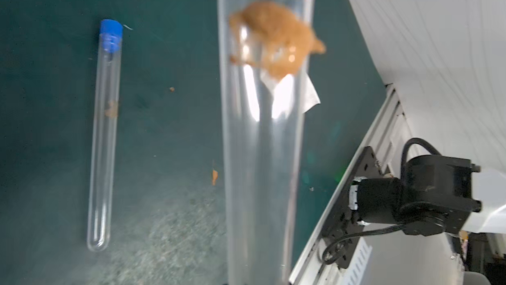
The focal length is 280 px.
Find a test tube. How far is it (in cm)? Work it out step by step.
Pixel: (109, 52)
Opposite edges: (97, 250), (112, 19)
Size in the image = sqrt((112 - 97)**2 + (250 - 19)**2) = 231 px
True size ~ 16.0 cm
Distance from the camera = focal length * true size / size in the image = 280 * 16.0 / 231 = 19.4 cm
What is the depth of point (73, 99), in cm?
19.7
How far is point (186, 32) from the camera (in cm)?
26.7
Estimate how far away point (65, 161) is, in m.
0.189
